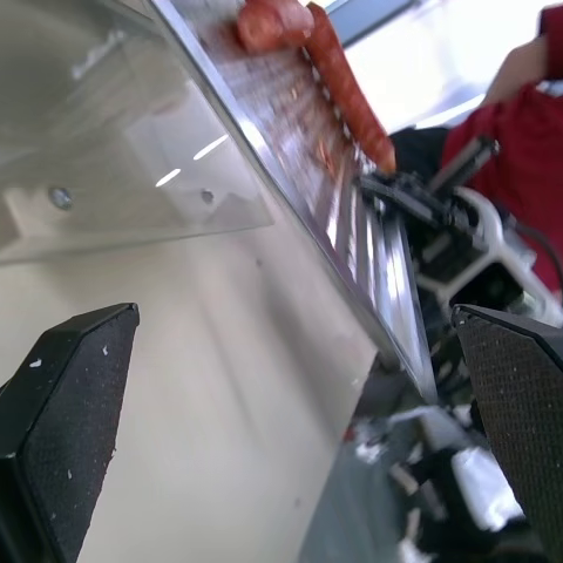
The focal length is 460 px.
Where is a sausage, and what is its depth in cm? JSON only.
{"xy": [323, 43], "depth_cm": 23.8}
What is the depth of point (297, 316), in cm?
38.2
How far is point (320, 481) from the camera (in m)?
0.315
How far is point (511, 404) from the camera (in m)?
0.081
